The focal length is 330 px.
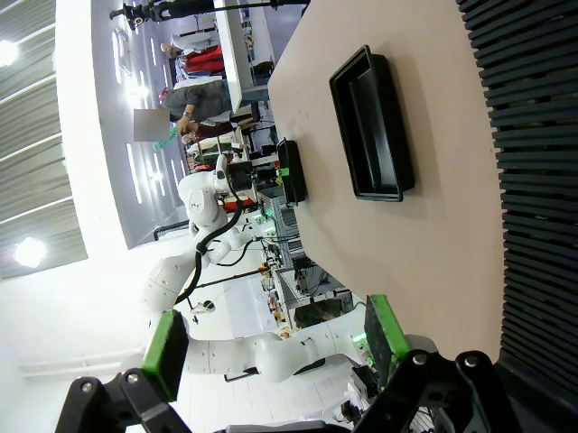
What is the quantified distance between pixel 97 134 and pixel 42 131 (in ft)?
3.271

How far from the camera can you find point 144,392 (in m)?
0.086

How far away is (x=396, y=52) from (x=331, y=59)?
19.8 centimetres

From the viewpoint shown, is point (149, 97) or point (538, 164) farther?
point (149, 97)

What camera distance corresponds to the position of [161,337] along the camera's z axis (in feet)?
0.372

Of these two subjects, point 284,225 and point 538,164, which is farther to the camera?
point 284,225

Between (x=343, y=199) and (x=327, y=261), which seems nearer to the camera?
(x=343, y=199)

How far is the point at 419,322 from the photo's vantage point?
439 millimetres

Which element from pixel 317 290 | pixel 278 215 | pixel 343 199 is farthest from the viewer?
pixel 317 290

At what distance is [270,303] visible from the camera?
2.675 m

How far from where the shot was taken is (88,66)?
139.61 inches

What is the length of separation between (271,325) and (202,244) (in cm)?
181.7

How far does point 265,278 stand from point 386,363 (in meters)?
2.797

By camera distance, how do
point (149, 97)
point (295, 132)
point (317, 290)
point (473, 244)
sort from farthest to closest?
point (149, 97) → point (317, 290) → point (295, 132) → point (473, 244)

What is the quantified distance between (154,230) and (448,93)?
5239 millimetres

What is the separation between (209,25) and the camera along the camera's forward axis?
590.1 cm

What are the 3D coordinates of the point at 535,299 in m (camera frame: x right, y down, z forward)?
(0.189, 0.058, 0.198)

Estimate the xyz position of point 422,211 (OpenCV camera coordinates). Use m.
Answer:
(0.159, -0.016, 0.373)

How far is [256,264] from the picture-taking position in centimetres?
318.0

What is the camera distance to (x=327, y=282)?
3.359 metres

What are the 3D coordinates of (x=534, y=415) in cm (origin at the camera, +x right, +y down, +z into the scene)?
(19.4, 15.2, 17.5)

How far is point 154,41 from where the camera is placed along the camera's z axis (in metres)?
5.767

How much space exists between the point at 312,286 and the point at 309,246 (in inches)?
95.10
